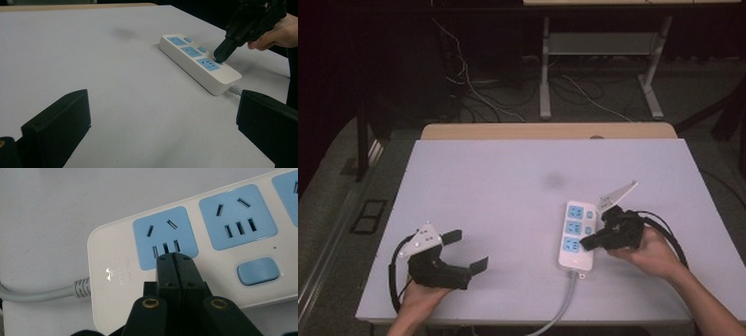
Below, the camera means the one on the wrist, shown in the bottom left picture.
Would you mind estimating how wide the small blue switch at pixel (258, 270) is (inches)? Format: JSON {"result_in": 0.4}
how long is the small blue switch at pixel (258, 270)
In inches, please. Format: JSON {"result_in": 0.7}
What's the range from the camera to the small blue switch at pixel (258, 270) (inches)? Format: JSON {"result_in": 4.0}
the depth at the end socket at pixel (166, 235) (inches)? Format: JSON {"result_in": 4.8}
